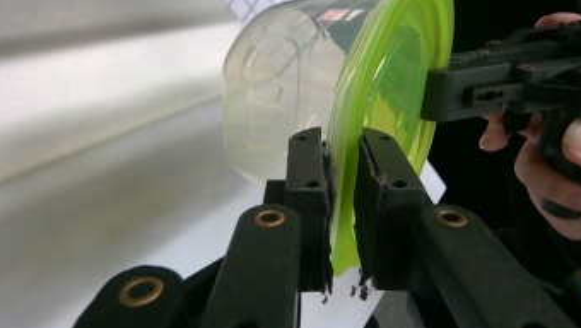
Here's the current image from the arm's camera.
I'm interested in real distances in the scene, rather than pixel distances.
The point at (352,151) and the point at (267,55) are 7.7 cm apart.
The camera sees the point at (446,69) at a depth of 16.7 cm.
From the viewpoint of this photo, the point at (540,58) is 18.2 cm away.
